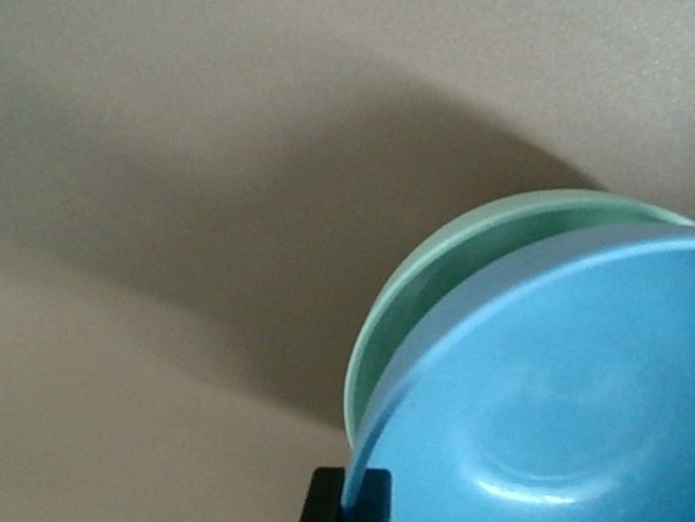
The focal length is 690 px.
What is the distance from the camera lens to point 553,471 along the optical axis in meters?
0.20

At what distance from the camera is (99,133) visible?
233 millimetres

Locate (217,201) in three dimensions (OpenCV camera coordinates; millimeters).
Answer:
(-44, -20, 241)

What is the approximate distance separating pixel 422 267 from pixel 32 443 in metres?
0.20

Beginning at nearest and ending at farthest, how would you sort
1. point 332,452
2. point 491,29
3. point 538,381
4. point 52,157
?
point 538,381 → point 491,29 → point 52,157 → point 332,452

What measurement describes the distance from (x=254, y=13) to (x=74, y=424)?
17.6 cm

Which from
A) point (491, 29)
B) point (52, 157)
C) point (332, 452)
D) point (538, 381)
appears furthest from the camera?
point (332, 452)

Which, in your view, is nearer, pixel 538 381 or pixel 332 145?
pixel 538 381

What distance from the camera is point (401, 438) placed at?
180 mm

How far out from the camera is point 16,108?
23.1cm

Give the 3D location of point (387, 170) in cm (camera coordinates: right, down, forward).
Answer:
(1.4, -3.1, 23.3)

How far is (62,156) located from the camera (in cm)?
23.6

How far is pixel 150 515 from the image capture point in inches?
11.76

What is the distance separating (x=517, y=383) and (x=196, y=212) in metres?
0.12

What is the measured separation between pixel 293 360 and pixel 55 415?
3.93 inches

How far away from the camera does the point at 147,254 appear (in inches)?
9.82

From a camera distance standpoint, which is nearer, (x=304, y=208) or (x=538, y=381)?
(x=538, y=381)

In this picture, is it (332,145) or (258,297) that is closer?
(332,145)

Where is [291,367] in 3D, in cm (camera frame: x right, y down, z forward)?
(-2.1, 4.1, 26.6)

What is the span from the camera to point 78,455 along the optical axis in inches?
11.30

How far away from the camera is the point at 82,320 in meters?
0.26

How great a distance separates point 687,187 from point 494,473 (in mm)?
121

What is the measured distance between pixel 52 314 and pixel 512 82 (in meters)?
0.19
